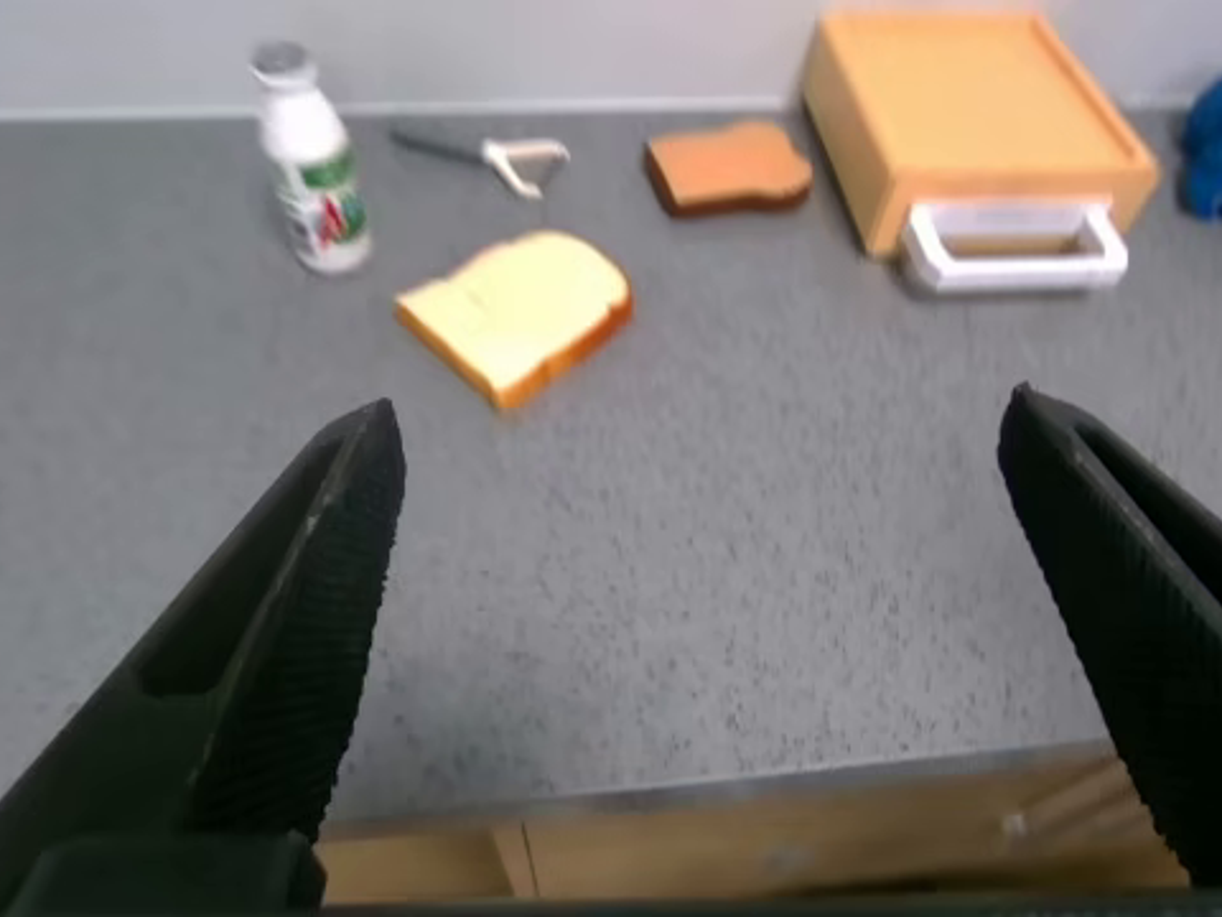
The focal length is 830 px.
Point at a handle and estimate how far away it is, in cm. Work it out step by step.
Position in the image: (943, 220)
Endpoints: (905, 247), (1123, 247)
Apparent size = 1123 - 905 = 218 px
Physical size ≈ 15.2 cm
Depth = focal length × physical size / apparent size = 830 × 15.2 / 218 = 57.9 cm
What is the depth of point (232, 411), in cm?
49.2
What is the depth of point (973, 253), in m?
0.594
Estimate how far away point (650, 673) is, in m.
0.413
